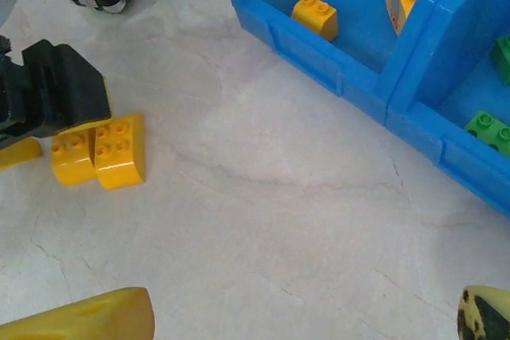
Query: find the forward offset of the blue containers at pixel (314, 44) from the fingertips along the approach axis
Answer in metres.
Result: 0.219 m from the fingertips.
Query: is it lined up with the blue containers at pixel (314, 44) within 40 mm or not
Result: Yes.
